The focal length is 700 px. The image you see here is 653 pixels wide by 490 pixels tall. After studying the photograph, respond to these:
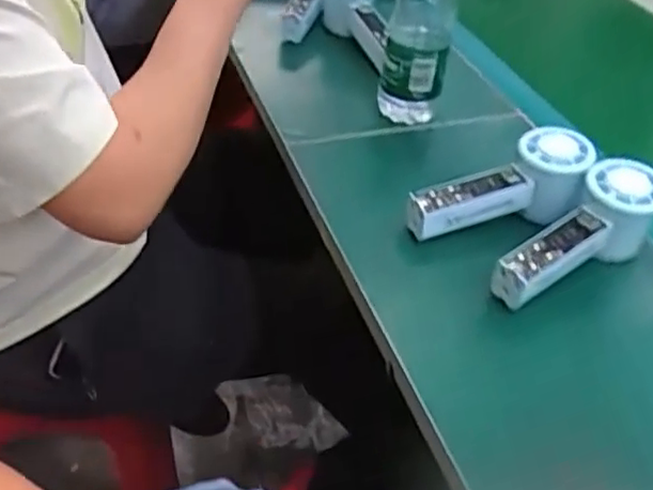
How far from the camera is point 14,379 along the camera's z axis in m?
0.638

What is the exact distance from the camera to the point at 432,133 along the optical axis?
707 mm

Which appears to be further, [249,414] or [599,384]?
[249,414]

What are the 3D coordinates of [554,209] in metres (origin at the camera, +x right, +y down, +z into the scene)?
(0.186, -0.029, 0.584)

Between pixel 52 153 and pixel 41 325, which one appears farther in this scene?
pixel 41 325

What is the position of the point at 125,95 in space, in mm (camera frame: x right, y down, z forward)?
(-159, -118, 544)

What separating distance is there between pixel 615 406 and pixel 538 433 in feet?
0.242

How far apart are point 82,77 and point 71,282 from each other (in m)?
0.232

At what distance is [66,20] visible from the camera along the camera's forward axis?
1.978 ft

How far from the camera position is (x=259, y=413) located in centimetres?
127.0

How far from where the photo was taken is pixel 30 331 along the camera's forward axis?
24.84 inches

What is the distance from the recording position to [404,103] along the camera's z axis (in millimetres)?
684

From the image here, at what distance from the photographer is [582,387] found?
2.120ft

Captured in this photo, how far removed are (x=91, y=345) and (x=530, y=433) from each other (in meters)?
0.427

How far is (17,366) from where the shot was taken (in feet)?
2.079

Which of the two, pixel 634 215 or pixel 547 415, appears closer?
pixel 634 215

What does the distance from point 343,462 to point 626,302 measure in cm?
29.1

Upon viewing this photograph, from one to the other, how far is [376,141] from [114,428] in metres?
0.692

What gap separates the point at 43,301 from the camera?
624 mm

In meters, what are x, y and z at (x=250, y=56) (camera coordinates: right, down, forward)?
(-0.091, -0.225, 0.830)

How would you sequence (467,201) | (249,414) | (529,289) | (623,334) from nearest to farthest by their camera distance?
(529,289)
(467,201)
(623,334)
(249,414)

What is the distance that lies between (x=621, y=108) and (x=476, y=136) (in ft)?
3.734

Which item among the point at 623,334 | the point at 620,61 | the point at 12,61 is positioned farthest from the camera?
the point at 620,61
